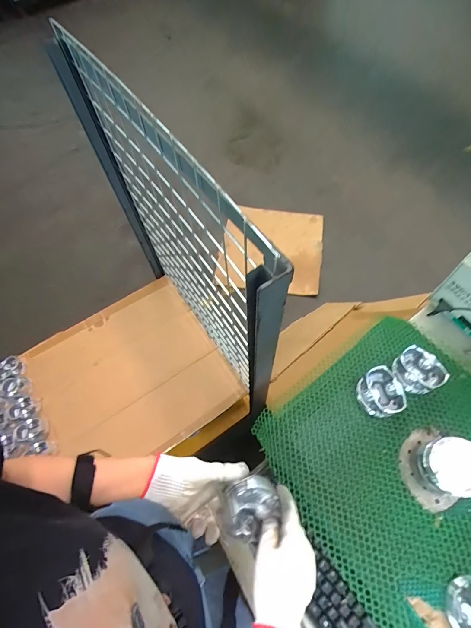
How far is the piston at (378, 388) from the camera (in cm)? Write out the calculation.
Opposite edges: (367, 371), (398, 413)
Real size ≈ 9.9 cm
Size in pixels = √((398 - 367)² + (413 - 371)²) = 52 px
Focal length ≈ 310 px
Depth = focal length · real size / size in pixels = 310 · 9.9 / 52 = 59.0 cm
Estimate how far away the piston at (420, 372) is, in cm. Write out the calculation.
Opposite edges: (405, 349), (435, 390)
Real size ≈ 9.7 cm
Size in pixels = √((435 - 405)² + (390 - 349)²) = 51 px
Depth = focal length · real size / size in pixels = 310 · 9.7 / 51 = 59.0 cm
